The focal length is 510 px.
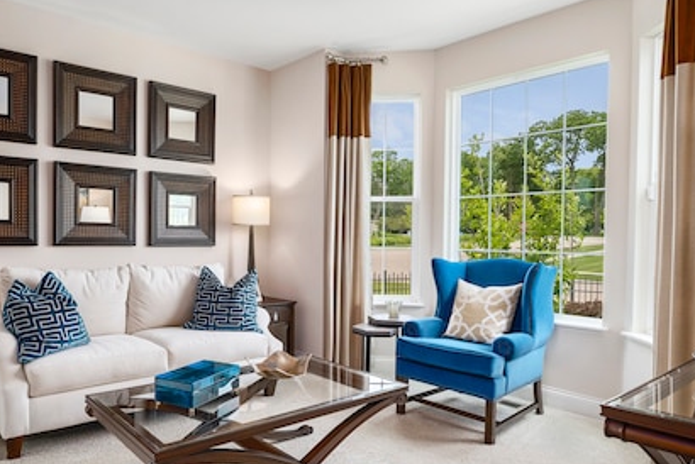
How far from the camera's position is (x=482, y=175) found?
14.0ft

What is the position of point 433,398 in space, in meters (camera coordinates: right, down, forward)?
(0.60, 1.20, 3.75)

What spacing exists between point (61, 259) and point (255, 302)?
4.67 ft

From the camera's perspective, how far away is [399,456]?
274 cm

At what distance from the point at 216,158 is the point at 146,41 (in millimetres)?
1073

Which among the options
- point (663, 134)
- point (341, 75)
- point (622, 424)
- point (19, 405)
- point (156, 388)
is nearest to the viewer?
point (622, 424)

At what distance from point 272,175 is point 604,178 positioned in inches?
106

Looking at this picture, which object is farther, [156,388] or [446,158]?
[446,158]

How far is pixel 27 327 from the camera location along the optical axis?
8.64 ft

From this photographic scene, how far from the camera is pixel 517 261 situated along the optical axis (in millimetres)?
3655

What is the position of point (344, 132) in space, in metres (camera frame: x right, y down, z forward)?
(-0.04, -0.82, 4.31)

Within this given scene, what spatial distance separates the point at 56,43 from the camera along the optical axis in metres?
3.49

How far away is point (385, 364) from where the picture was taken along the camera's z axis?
14.5 ft

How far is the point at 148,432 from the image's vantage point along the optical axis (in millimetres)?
1727

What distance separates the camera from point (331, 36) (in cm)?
409

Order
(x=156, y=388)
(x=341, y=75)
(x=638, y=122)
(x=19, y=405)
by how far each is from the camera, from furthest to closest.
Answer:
(x=341, y=75) → (x=638, y=122) → (x=19, y=405) → (x=156, y=388)

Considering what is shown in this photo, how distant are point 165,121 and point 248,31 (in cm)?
97

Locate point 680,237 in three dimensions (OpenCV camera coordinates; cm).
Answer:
(163, 3, 271)

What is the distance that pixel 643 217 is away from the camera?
3412mm

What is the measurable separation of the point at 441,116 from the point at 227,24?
1.87 metres

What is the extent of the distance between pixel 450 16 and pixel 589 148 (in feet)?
4.38

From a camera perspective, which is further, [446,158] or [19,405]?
[446,158]

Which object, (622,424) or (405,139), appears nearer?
(622,424)
